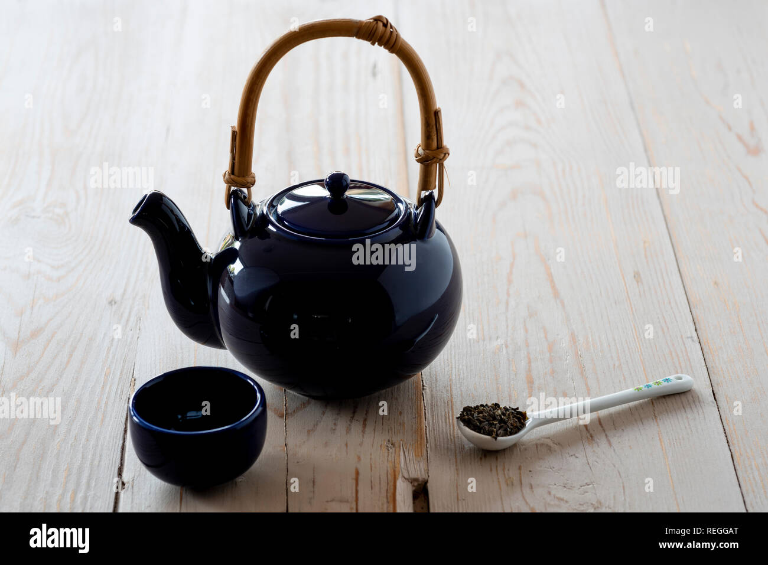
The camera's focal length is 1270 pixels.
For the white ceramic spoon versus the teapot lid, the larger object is the white ceramic spoon.
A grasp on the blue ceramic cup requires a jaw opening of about 0.075 metres.
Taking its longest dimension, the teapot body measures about 0.139 metres.
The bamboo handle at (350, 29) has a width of 0.116 metres.
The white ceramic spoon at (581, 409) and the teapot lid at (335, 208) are 0.196 metres apart.
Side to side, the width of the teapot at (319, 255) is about 0.195 metres.
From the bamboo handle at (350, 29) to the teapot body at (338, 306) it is 0.158 metres.
